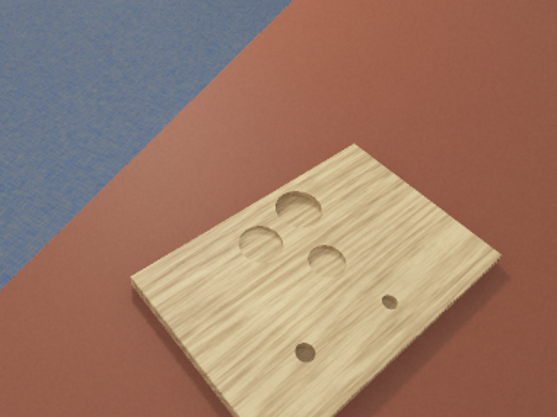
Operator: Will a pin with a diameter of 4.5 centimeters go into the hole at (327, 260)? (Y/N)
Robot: N.
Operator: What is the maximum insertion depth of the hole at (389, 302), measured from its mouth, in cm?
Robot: About 0.5 centimeters.
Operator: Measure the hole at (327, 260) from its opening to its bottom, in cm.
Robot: About 0.4 centimeters.
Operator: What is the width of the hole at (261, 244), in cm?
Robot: About 3.0 centimeters.
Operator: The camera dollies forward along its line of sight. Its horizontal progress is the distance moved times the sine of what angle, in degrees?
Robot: About 41°.
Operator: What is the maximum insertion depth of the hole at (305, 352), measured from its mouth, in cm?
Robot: About 0.7 centimeters.
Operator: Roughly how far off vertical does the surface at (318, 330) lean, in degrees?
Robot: About 90°.
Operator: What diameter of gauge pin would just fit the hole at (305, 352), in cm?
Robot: About 1.2 centimeters.
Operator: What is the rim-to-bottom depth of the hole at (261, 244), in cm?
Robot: About 0.4 centimeters.
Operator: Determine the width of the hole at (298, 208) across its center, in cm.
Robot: About 3.4 centimeters.
